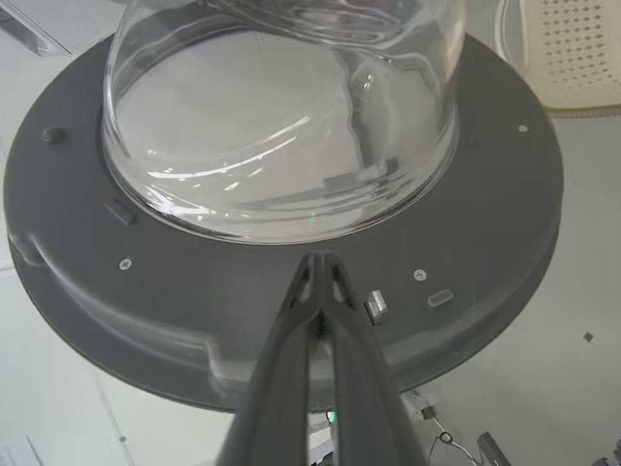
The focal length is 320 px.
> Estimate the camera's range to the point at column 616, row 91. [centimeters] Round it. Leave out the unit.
31
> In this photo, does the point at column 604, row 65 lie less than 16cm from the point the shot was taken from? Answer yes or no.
No.
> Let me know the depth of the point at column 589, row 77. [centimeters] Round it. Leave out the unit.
32
